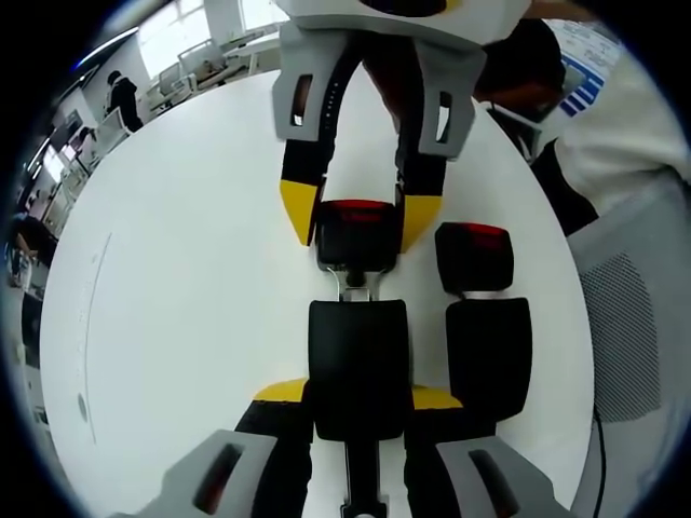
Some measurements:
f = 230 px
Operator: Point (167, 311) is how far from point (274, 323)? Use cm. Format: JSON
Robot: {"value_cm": 9.4}
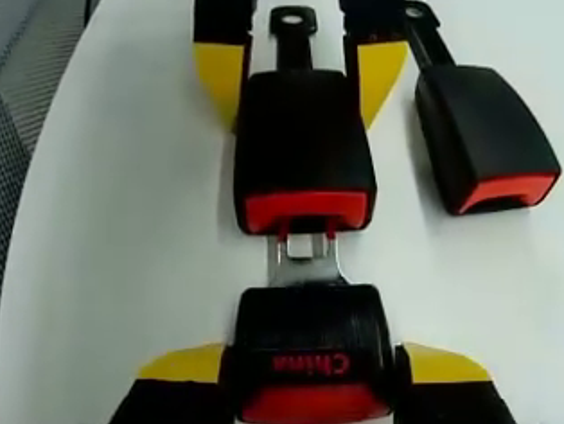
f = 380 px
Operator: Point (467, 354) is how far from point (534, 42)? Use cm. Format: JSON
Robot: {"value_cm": 22.7}
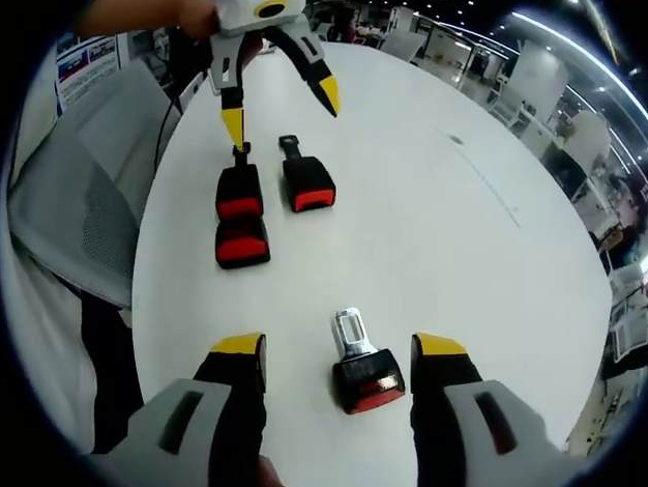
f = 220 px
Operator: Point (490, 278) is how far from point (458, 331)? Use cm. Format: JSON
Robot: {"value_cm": 10.6}
